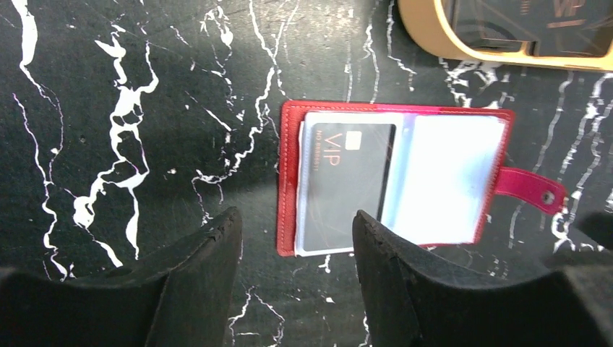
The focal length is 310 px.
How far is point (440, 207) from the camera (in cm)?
21.9
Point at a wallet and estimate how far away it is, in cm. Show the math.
Pixel: (401, 162)
Edge pixels: (279, 178), (545, 178)
Size in pixels = 545 - 279 = 266 px
True size ~ 17.7 cm
Distance from the camera = focal length * true size / size in pixels = 310 * 17.7 / 266 = 20.6 cm
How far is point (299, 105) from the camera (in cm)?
18.4
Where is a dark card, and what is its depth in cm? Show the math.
Pixel: (350, 146)
Edge pixels: (308, 185), (383, 190)
Size in pixels = sqrt((383 - 308)**2 + (190 - 185)**2) = 75 px
True size ~ 5.0 cm
Distance from the camera = focal length * true size / size in pixels = 310 * 5.0 / 75 = 20.7 cm
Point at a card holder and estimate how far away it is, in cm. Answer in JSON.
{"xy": [514, 182], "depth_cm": 22.2}
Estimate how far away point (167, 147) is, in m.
0.179
